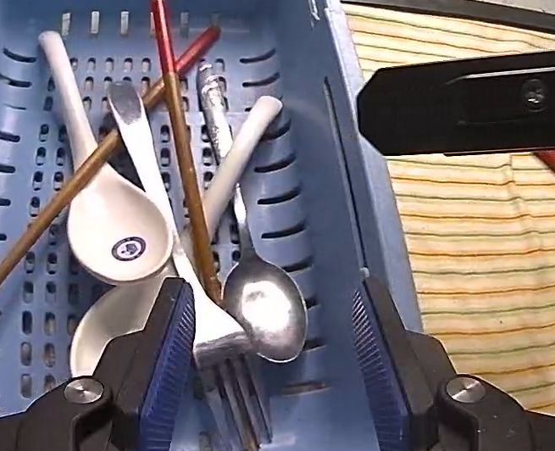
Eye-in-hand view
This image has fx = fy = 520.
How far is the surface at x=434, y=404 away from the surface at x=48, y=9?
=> 11.2 inches
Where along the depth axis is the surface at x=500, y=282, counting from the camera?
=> 8.9 inches
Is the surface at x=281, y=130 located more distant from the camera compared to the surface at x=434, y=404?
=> yes
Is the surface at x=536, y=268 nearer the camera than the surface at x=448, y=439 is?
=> no
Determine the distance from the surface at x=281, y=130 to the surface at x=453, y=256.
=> 4.1 inches
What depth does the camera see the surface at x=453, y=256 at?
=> 8.9 inches
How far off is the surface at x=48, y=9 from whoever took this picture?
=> 10.2 inches
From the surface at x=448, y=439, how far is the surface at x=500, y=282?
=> 6.8 inches
